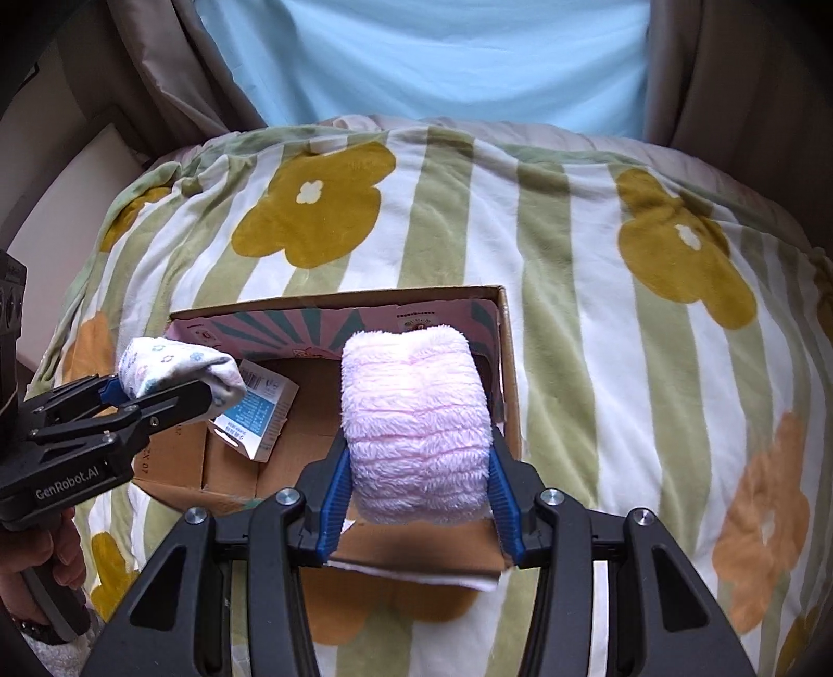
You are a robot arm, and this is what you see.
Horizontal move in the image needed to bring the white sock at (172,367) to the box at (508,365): right.
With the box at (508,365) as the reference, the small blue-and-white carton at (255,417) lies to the left in the picture.
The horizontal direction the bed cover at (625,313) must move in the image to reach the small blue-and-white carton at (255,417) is left.
